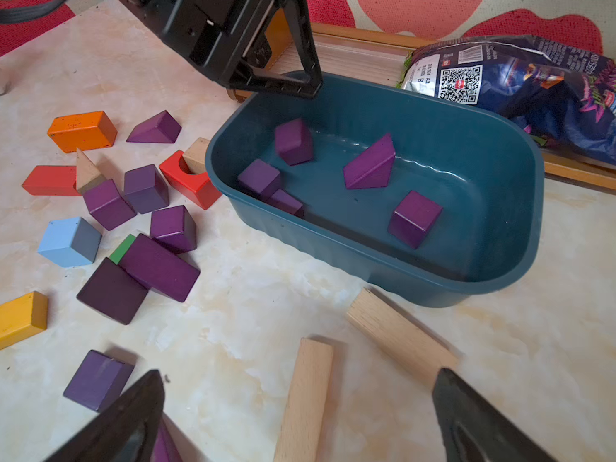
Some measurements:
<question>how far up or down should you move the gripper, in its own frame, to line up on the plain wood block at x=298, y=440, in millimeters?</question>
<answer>down 95 mm</answer>
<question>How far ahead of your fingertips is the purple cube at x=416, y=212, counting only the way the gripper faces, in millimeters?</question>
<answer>roughly 146 mm</answer>
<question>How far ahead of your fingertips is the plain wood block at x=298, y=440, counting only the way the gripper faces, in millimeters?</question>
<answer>roughly 34 mm</answer>
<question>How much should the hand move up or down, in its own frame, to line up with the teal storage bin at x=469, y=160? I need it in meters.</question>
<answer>up 0.022 m</answer>
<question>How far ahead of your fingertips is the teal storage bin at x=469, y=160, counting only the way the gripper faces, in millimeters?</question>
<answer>roughly 198 mm</answer>
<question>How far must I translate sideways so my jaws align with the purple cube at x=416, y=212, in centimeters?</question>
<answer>right 9.6 cm</answer>
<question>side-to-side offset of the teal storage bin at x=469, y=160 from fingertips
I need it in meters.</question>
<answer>right 0.160 m</answer>
